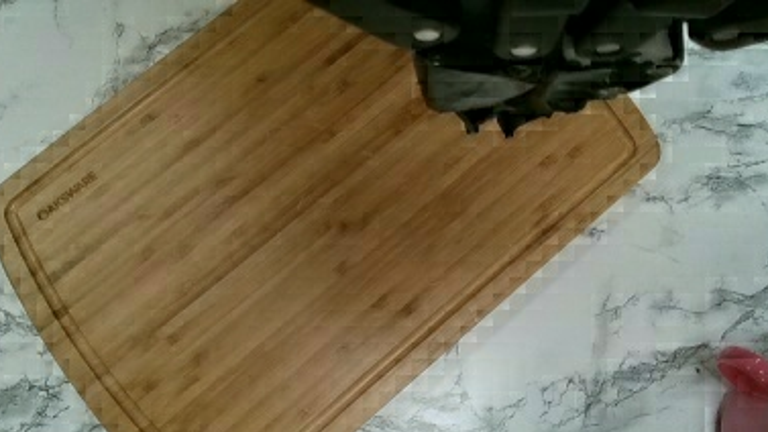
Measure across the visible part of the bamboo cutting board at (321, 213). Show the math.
Real size ≈ 29.7 cm
Endpoints: (176, 49), (443, 351)
Size in the image = √((443 − 176)² + (351 − 49)²) = 403 px
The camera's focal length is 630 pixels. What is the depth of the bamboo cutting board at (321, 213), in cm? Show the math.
Distance = focal length × real size / size in the image = 630 × 29.7 / 403 = 46.4 cm
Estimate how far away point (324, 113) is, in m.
0.455
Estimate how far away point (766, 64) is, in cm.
46.8
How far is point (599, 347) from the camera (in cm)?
42.7
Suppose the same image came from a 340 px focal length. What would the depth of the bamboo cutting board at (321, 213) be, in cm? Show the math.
Distance = focal length × real size / size in the image = 340 × 29.7 / 403 = 25.1 cm
